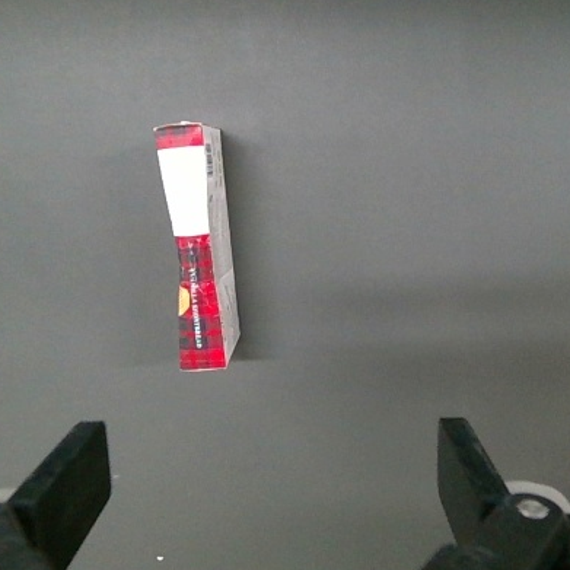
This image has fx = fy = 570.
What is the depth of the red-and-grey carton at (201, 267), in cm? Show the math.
Real size: about 20.8 cm
Opposite edges: (186, 122), (212, 369)
Apparent size = sqrt((212 - 186)^2 + (369 - 122)^2) = 248 px
Distance from the camera = focal length * real size / apparent size = 570 * 20.8 / 248 = 47.8 cm
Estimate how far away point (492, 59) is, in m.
0.507
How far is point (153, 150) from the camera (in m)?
0.532
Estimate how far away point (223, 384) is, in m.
0.564
